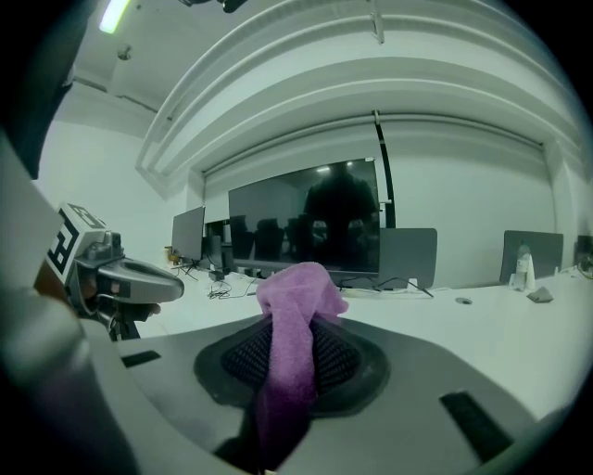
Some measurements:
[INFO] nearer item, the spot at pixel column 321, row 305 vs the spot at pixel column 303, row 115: spot at pixel column 321, row 305
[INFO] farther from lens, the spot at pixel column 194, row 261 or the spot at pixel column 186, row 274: spot at pixel column 194, row 261
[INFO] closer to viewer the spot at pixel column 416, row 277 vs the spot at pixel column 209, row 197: spot at pixel column 416, row 277
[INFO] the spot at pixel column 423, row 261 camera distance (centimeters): 41.8
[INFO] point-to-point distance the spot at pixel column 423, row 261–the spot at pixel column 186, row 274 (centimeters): 129.0
